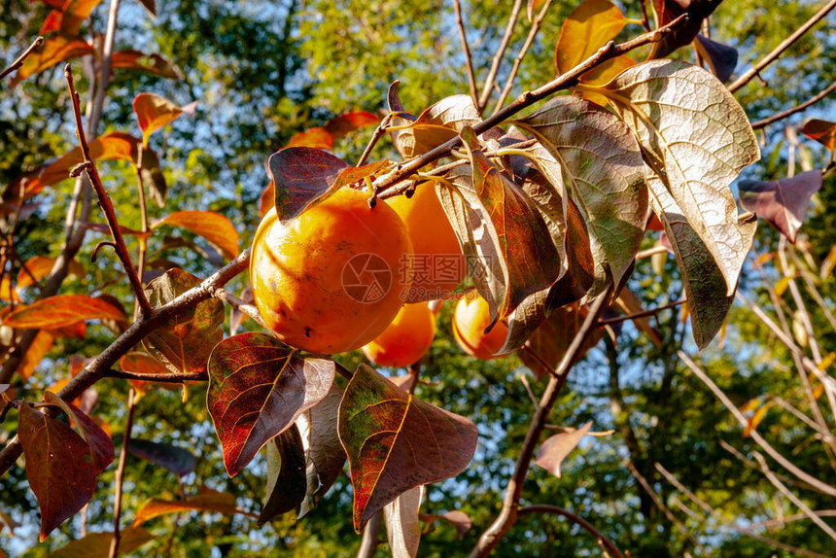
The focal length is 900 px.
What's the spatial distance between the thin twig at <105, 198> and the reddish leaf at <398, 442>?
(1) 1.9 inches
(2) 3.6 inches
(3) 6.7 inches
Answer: 3
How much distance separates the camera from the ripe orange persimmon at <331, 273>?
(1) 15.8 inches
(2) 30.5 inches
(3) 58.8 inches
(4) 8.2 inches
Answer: 1
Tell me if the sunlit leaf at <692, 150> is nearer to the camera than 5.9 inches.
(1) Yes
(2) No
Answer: 2
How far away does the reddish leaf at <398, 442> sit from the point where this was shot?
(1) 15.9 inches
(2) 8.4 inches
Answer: 1
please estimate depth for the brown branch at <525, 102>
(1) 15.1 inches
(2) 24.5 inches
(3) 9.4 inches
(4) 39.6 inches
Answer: 1
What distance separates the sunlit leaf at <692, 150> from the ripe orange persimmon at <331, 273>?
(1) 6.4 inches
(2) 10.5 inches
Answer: 1
